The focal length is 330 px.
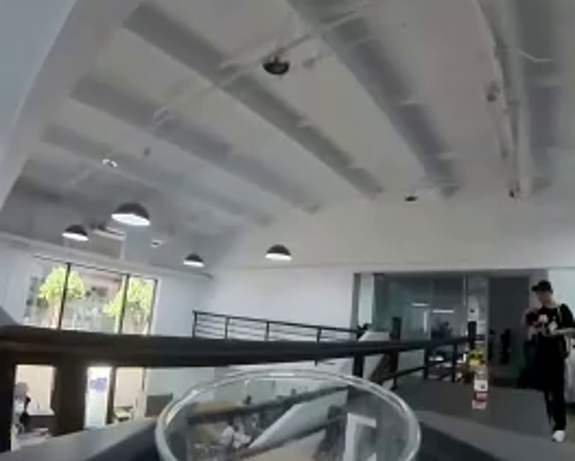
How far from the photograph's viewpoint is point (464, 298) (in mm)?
6054

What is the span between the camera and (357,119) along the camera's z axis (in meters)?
4.54

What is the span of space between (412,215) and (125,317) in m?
6.56

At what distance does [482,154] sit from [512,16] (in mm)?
2786

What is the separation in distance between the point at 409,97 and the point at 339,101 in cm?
90.4

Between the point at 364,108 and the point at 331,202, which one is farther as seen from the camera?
the point at 331,202

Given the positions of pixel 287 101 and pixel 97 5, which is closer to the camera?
pixel 97 5

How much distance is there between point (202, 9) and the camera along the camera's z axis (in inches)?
115.04

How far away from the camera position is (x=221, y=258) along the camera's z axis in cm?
832.1

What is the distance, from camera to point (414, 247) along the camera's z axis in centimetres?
629.2

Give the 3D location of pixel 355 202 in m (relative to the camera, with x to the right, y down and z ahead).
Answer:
(1.500, -0.641, 7.221)

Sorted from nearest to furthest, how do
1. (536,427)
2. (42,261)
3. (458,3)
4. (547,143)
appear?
(536,427), (458,3), (547,143), (42,261)

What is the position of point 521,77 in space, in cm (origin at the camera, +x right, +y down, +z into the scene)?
(229.5, -154.2, 273.6)

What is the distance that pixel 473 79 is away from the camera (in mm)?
3237

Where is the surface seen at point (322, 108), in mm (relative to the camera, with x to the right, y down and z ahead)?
(481, -1691, 4409)

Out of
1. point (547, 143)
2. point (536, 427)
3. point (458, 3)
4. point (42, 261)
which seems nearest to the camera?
point (536, 427)

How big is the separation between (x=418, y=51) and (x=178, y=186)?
512.6 cm

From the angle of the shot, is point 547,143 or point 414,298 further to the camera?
point 414,298

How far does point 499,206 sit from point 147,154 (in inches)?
251.53

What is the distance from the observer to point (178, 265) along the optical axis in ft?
25.42

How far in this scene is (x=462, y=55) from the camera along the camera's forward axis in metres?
2.96

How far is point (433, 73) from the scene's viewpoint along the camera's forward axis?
3299 millimetres

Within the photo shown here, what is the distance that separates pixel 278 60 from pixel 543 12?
7.406ft
